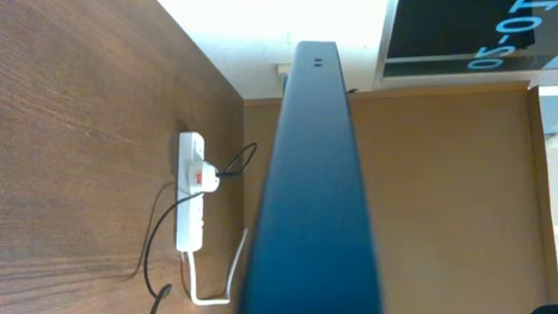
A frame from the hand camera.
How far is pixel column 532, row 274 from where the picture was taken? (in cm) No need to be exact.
89

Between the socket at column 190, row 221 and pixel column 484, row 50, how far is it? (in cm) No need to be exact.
78

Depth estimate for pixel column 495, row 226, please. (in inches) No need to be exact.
37

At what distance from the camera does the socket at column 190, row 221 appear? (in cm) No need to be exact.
67

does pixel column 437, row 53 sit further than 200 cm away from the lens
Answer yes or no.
no

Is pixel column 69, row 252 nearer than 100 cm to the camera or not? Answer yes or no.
yes

